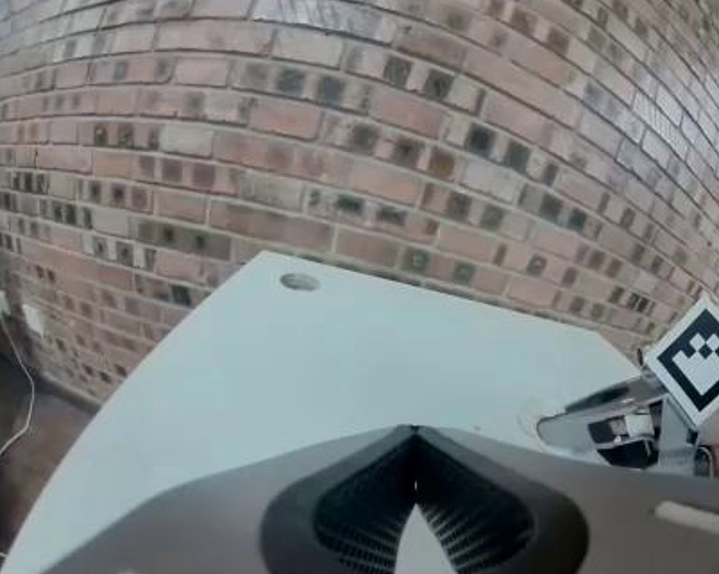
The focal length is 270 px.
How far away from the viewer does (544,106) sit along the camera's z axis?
0.36 metres

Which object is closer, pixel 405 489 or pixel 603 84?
pixel 405 489

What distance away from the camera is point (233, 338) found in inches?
10.34

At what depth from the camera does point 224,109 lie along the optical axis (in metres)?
0.40

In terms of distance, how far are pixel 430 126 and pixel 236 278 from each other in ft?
1.25

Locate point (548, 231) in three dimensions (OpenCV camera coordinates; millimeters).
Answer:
(373, -116, 451)

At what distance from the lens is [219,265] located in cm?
51.1

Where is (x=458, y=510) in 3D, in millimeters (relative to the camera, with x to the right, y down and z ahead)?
(30, 76, 70)

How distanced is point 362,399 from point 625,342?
0.85 m

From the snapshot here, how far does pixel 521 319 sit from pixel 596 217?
0.28m

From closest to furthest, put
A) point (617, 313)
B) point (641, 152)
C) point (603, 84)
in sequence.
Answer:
point (603, 84) < point (641, 152) < point (617, 313)

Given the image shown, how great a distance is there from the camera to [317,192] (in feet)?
1.48

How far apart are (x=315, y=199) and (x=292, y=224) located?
0.201 feet

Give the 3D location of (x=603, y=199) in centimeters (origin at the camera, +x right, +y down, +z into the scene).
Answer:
(50.2, -19.3, 41.0)

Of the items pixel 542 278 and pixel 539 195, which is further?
pixel 542 278

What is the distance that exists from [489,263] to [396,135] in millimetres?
296

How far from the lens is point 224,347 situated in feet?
0.81

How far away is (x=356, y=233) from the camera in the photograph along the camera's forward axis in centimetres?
47.7

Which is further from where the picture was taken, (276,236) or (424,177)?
(276,236)

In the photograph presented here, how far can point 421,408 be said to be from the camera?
0.23m

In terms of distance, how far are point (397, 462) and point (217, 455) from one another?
13.6 centimetres

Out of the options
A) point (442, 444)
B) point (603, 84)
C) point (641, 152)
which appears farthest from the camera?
point (641, 152)

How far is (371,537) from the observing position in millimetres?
71
